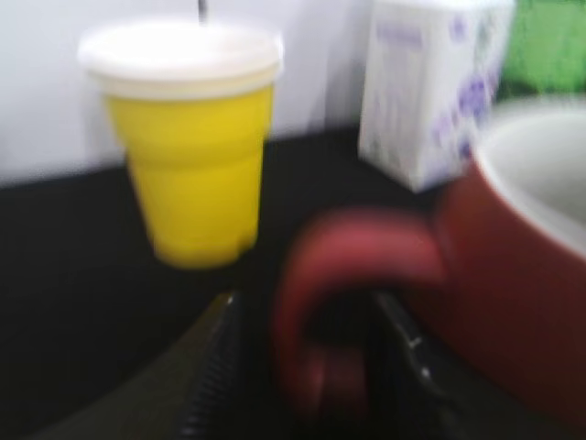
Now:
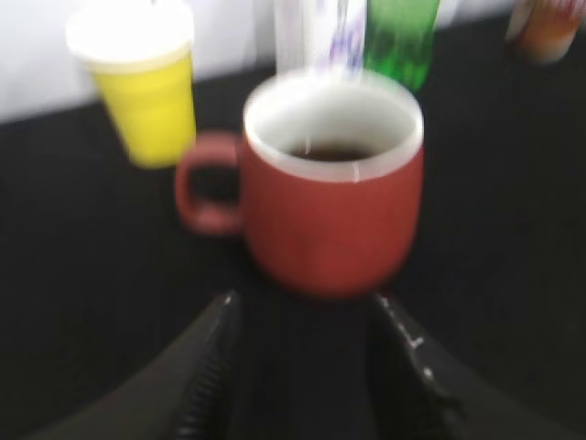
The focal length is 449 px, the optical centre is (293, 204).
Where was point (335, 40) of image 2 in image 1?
[462, 96]
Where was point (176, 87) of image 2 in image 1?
[249, 142]
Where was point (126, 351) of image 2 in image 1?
out of view
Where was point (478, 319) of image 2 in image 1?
out of view
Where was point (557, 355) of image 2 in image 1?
out of view
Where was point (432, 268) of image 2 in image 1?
out of view
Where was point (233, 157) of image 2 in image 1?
[433, 274]
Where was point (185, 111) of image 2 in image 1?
[253, 183]
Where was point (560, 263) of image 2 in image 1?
out of view
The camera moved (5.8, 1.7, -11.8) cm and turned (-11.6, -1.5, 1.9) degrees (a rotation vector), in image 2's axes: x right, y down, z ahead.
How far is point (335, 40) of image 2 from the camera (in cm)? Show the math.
Same point in image 1: (462, 96)
Lens distortion: small
Without the rotation = (462, 96) rotated by (11.6, 1.5, -1.9) degrees = (483, -15)
Parallax in x = 483 − 335 = 148 px
Pixels from centre = 483 − 293 = 190 px
Depth = (focal length × move right − pixels from centre × move ahead) ÷ parallax = (449 × 5.8 − 190 × (-11.8)) ÷ 148 = (2604.2 − (-2242)) ÷ 148 = 4846.2 ÷ 148 = 32.7 cm
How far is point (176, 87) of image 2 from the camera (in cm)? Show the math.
Same point in image 1: (249, 142)
Lens distortion: small
Without the rotation = (249, 142) rotated by (11.6, 1.5, -1.9) degrees = (255, 47)
Parallax in x = 255 − 176 = 79 px
Pixels from centre = 255 − 293 = -38 px
Depth = (focal length × move right − pixels from centre × move ahead) ÷ parallax = (449 × 5.8 − (-38) × (-11.8)) ÷ 79 = (2604.2 − 448.4) ÷ 79 = 2155.8 ÷ 79 = 27.3 cm
